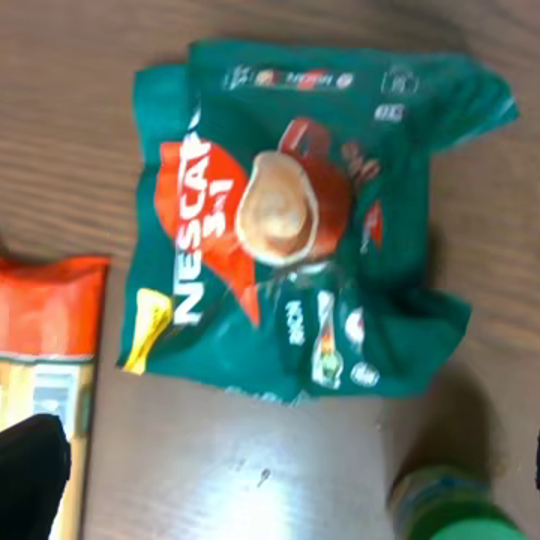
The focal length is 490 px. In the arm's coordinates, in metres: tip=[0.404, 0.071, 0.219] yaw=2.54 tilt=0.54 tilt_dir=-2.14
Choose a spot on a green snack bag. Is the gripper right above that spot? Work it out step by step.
Green snack bag: at (285, 312)
Going straight down, the gripper lands at: (303, 363)
Offset right in the image ≈ -0.008 m
Offset up in the image ≈ 0.026 m
Image right, in the arm's axes = (cos(yaw), sin(yaw)) = (cos(2.54), sin(2.54)) = (-0.824, 0.566)
Image up, in the arm's axes = (-sin(yaw), cos(yaw)) = (-0.566, -0.824)
Move = offset right × image right + offset up × image up = -0.008 × (-0.824, 0.566) + 0.026 × (-0.566, -0.824) = (-0.008, -0.026) m
Target = tip + move = (0.404, 0.071) + (-0.008, -0.026) = (0.396, 0.045) m
Distance to move = √((-0.008)² + (-0.026)²) = 0.027 m
Lined up (within 0.02 m)? 0.027 ≥ 0.02, so no
